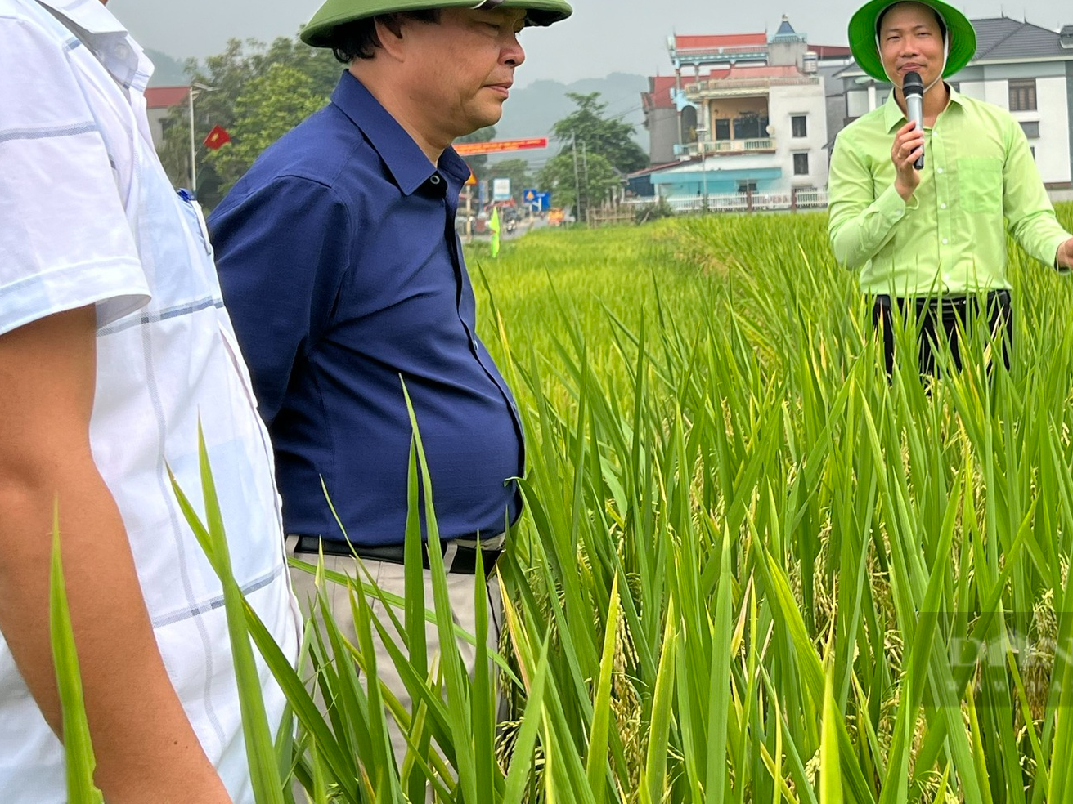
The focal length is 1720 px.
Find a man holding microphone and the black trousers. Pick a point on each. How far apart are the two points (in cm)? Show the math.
Man holding microphone: pixel (940, 186), depth ≈ 377.4 cm
Black trousers: pixel (949, 323), depth ≈ 382.7 cm
Gap across the image ≈ 30.7 cm
Depth gap = 382.7 − 377.4 = 5.3 cm
Total distance = √(gap across the image² + depth gap²) = √(30.7² + 5.3²) = 31.2 cm
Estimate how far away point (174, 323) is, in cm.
183.5
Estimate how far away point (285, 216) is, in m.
2.212
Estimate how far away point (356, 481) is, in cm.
226.0
